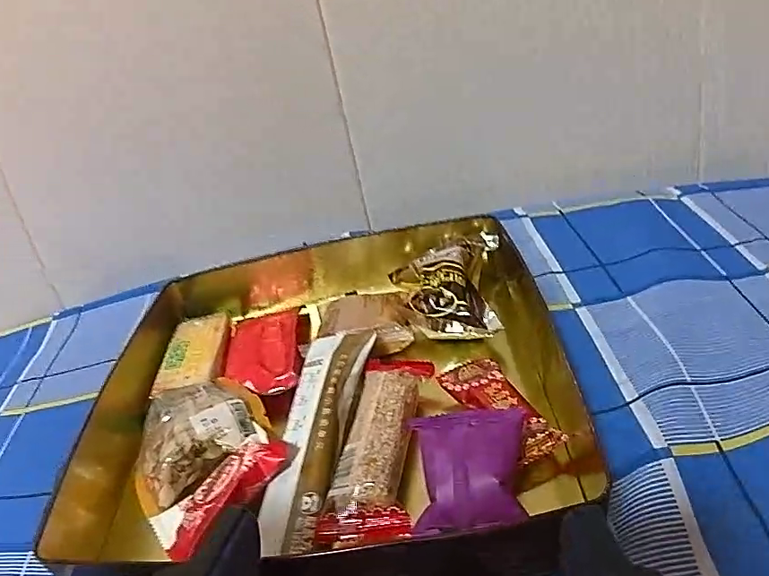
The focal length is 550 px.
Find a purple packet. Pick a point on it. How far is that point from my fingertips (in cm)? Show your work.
Where the fingertips would meet: at (416, 513), depth ~ 12.9 cm
Purple packet: at (466, 449), depth ~ 25.0 cm
Forward = object depth - fingertip depth = 25.0 - 12.9 = 12.1 cm
Right of the fingertips ~ 2.4 cm
Down from the fingertips ~ 0.4 cm
Distance = sqrt(forward**2 + right**2 + down**2) = sqrt(12.1**2 + 2.4**2 + 0.4**2) = 12.3 cm
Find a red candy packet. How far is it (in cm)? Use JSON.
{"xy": [247, 468], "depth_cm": 27.6}
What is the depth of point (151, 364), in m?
0.382
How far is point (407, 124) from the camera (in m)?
0.509
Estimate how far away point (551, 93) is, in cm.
49.8
